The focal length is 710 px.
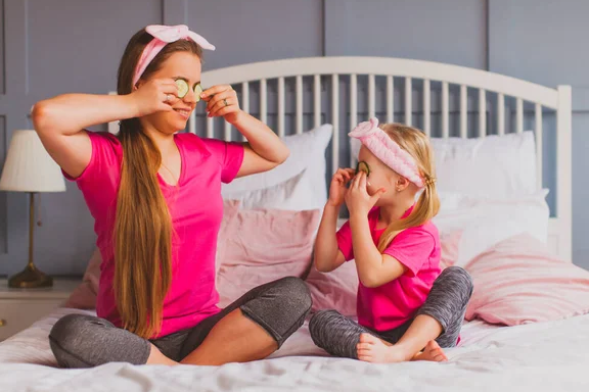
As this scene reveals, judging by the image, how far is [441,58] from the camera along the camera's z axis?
2.78 meters

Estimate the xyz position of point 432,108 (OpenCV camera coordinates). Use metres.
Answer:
(0.54, -0.34, 2.77)

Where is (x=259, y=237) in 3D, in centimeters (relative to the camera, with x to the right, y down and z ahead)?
(-10, 12, 211)

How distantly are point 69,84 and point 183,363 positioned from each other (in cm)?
180

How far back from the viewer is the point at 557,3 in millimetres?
2754

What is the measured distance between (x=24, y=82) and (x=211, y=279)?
5.63 feet

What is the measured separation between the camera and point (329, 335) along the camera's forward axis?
56.7 inches

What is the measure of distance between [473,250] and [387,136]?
652mm

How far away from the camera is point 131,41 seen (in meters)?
1.51

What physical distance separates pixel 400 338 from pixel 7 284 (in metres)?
1.78

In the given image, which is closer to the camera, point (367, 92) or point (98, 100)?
point (98, 100)

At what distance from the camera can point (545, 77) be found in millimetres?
2765

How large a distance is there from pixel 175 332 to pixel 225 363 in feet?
0.73

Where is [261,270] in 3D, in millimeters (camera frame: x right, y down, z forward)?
(-95, 213, 2041)

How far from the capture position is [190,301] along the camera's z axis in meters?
1.53

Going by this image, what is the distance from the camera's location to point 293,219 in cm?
214

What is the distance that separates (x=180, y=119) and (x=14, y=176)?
140cm

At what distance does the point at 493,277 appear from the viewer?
76.1 inches

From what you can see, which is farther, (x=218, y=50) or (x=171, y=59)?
(x=218, y=50)

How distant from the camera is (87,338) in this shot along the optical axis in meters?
1.29

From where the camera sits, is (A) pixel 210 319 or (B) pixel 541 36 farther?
(B) pixel 541 36
